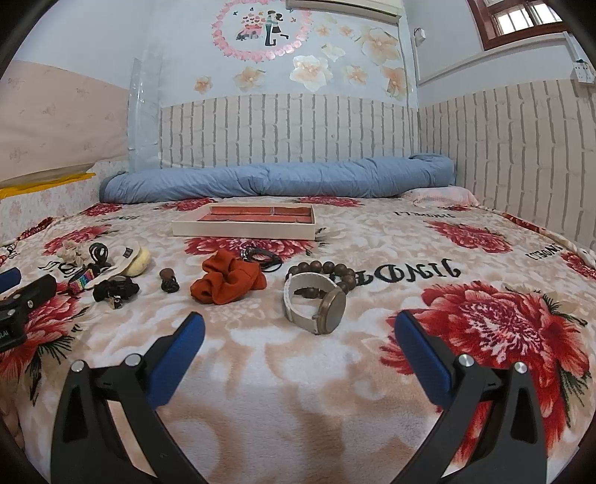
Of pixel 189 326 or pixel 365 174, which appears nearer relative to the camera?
pixel 189 326

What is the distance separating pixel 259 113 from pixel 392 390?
152.5cm

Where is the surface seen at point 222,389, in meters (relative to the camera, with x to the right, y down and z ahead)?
(-0.052, 0.100, 0.128)

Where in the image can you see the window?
(517, 18)

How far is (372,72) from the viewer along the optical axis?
121.4cm

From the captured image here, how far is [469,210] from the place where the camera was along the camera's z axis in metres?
0.852

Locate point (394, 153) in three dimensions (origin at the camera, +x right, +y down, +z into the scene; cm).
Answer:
(67.4, -63.5, 142.9)

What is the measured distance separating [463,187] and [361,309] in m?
1.192

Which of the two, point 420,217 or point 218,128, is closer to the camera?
point 420,217

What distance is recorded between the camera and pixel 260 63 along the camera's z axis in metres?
1.157

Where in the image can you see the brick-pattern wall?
(522, 148)

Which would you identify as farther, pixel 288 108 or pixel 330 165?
pixel 288 108

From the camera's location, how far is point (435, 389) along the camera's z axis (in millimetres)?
60

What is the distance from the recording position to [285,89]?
1.239 metres

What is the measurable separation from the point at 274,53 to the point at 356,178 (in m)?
1.070

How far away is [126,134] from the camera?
1.115 meters

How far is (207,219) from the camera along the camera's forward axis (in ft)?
2.038

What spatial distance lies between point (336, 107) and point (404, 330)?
1.544 metres

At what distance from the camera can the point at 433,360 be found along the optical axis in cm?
6.6
